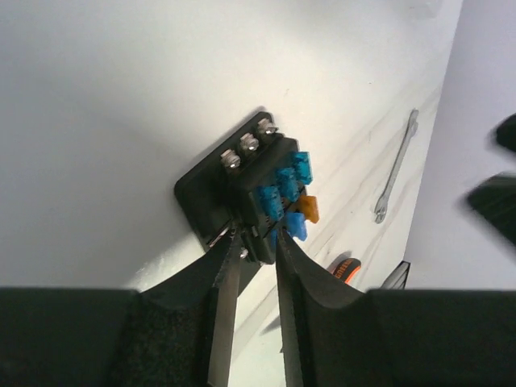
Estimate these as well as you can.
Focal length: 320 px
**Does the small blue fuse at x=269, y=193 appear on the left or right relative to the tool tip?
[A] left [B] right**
[B]

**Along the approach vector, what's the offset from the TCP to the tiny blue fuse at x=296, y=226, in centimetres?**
1.6 cm.

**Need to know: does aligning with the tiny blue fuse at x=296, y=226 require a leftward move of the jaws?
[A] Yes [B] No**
[B]

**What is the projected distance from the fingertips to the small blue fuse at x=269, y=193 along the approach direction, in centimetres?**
1.1 cm.

